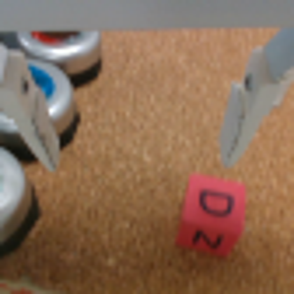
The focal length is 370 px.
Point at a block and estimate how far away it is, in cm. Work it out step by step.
Location: (211, 222)
Endpoints: (207, 248), (220, 179)
Span in pixels = sqrt((220 - 207)**2 + (248 - 179)**2) = 70 px
Real span ~ 4.2 cm
Distance from the camera = focal length * real span / span in pixels = 370 * 4.2 / 70 = 22.2 cm
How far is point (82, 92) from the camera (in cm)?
31.1
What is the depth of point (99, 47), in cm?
30.7
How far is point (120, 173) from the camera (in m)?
0.266
